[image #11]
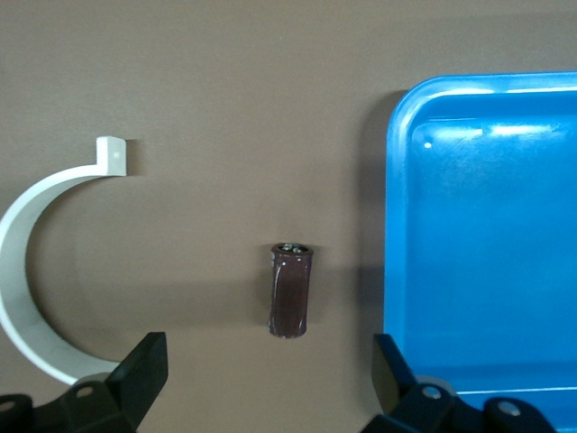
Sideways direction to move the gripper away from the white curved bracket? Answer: Right.
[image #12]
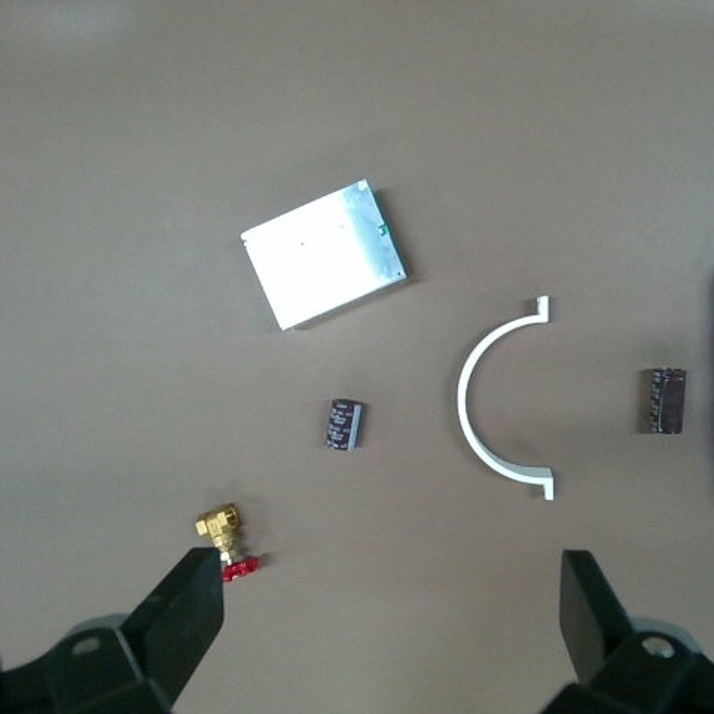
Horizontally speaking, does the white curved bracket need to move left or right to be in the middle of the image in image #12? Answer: Left.
